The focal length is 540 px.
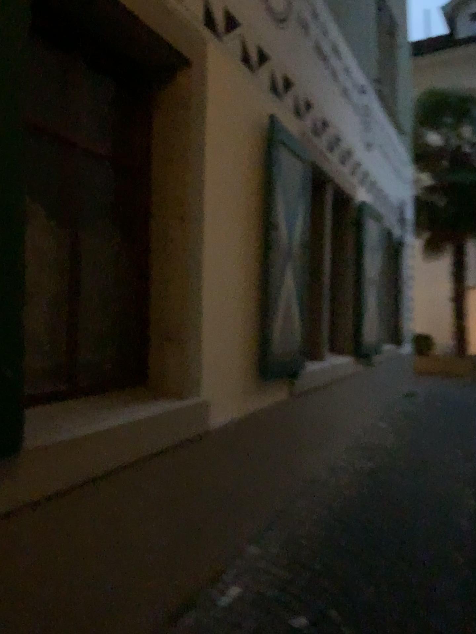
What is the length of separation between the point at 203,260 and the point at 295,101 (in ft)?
5.44

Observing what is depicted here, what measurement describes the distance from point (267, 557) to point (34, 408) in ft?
5.10

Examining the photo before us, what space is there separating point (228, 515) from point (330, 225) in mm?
2667

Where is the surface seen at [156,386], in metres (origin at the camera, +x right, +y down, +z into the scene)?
(-0.36, 0.34, 2.41)

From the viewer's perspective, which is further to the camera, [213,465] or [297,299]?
[297,299]

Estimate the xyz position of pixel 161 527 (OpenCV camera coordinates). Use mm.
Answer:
(-308, 883, 2174)

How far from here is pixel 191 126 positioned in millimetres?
2441

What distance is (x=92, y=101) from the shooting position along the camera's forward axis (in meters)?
2.70

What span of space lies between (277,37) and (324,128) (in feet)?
3.40

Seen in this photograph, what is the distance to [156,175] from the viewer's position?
2.44 m

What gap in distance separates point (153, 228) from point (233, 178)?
1.95ft

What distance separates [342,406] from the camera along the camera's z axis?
15.6 feet

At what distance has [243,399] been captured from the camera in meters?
2.95

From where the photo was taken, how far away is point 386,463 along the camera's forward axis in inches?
175

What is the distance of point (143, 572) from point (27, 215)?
55.0 inches

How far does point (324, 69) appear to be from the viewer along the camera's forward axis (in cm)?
435

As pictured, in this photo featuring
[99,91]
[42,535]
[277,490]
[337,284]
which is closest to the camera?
[42,535]

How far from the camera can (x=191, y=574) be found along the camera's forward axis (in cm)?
238

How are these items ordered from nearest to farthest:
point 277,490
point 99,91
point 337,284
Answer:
point 99,91, point 277,490, point 337,284

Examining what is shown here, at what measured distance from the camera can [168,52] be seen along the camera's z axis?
7.56 feet

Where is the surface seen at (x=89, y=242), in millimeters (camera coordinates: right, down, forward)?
(-606, -277, 2199)

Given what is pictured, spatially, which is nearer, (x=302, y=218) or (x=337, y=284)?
(x=302, y=218)

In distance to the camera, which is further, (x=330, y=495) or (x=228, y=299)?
(x=330, y=495)
